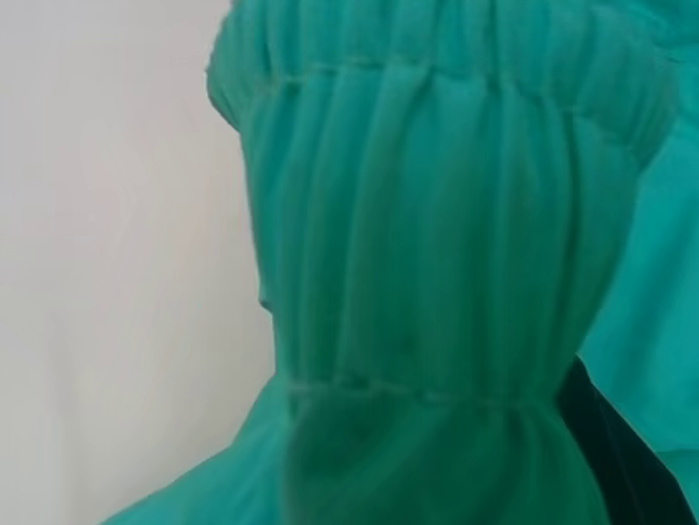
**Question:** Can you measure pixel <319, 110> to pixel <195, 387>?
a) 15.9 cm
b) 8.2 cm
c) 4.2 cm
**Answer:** a) 15.9 cm

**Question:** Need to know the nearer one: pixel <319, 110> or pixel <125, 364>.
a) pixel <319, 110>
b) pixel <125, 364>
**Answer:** a) pixel <319, 110>

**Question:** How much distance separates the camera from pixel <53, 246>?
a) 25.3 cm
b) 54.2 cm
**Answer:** a) 25.3 cm

